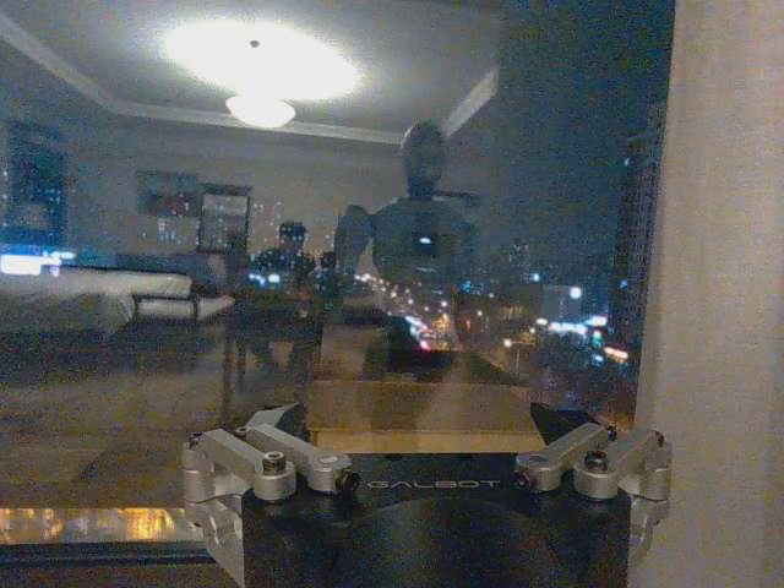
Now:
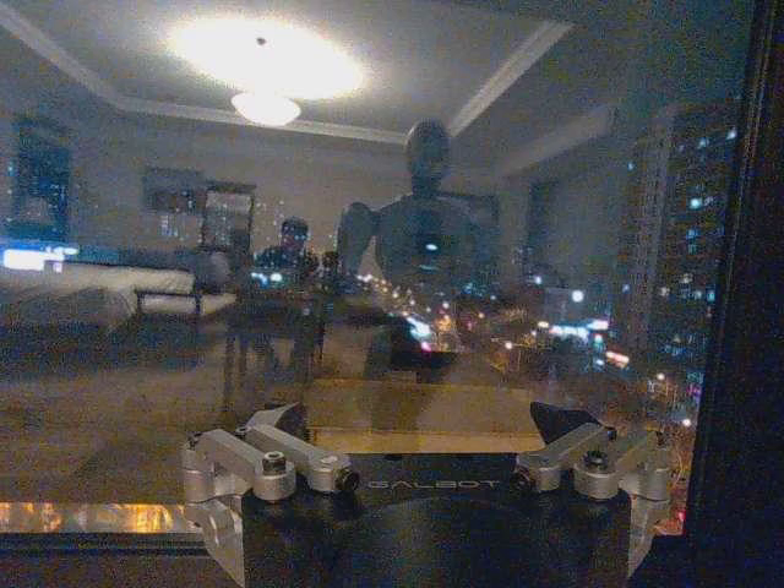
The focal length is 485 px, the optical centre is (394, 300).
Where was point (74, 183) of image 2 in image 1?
[69, 187]
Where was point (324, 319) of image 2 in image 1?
[322, 320]
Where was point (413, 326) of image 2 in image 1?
[412, 325]
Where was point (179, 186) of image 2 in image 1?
[175, 189]
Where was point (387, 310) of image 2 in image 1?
[386, 310]
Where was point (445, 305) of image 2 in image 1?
[443, 304]
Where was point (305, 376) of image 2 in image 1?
[304, 377]
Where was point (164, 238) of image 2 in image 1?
[161, 241]
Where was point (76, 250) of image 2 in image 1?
[73, 254]
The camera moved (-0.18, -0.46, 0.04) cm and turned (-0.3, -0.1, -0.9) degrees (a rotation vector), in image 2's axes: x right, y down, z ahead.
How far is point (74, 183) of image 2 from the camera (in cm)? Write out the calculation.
Same point in image 1: (69, 187)
Lens distortion: small
Corrected for the turn = (69, 187) rotated by (0.3, 0.1, 0.9) degrees = (72, 179)
Disparity in y = 179 - 183 = -4 px, too small to triangulate
Estimated depth ≈ 63.0 cm
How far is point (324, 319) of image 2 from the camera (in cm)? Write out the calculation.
Same point in image 1: (322, 320)
Lens distortion: small
Corrected for the turn = (322, 320) rotated by (0.3, 0.1, 0.9) degrees = (323, 316)
Disparity in y = 316 - 319 = -3 px, too small to triangulate
Estimated depth ≈ 69.7 cm
